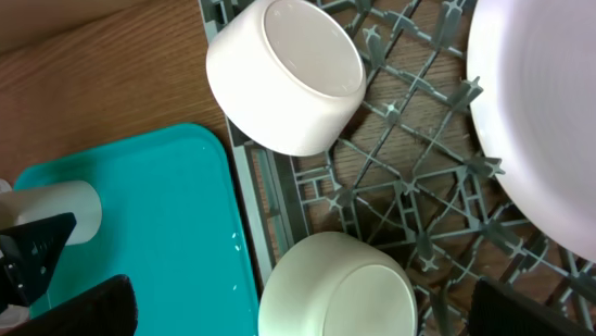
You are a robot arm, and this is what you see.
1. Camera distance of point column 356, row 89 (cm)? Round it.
around 24 centimetres
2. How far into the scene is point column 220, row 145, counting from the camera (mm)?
around 356 millimetres
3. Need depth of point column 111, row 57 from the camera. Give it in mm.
around 409 millimetres
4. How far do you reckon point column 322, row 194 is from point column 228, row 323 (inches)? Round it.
around 7 inches
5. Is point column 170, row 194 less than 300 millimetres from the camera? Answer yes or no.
no
